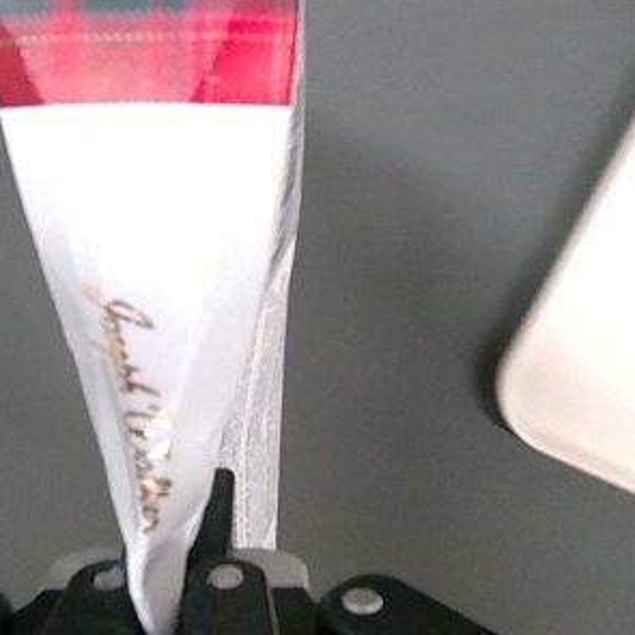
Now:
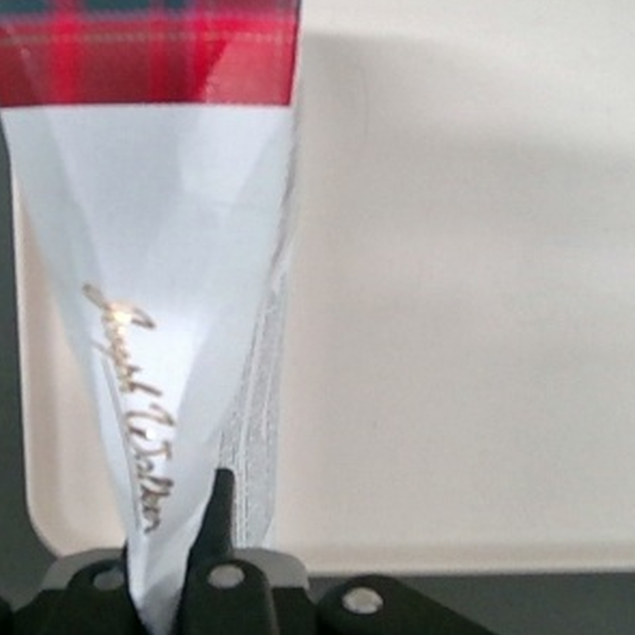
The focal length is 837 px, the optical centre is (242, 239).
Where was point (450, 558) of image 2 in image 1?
out of view
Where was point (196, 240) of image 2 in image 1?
moved
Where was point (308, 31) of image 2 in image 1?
out of view
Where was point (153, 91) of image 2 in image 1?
moved
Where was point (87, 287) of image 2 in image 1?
moved
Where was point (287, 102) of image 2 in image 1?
moved
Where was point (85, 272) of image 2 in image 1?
moved
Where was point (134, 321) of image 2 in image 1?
moved
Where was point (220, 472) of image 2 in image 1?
on the gripper
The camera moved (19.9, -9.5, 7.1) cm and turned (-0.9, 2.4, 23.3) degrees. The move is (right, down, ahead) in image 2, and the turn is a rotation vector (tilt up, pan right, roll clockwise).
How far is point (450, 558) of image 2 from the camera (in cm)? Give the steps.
Same point in image 1: out of view, so can't triangulate
Depth by eye ≈ 34.4 cm
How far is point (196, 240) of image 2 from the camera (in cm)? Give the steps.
Same point in image 1: it moved, so can't triangulate
Depth by eye ≈ 11.8 cm
